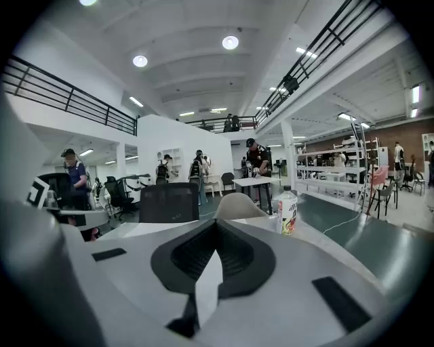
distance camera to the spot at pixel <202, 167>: 2.78 metres
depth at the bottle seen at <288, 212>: 0.31 metres
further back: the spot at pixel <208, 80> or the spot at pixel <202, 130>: The spot at pixel <208, 80>
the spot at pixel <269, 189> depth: 1.54 metres
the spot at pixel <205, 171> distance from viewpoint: 3.11 metres
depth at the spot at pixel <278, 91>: 2.46 metres
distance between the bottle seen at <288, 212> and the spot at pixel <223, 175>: 2.88 metres
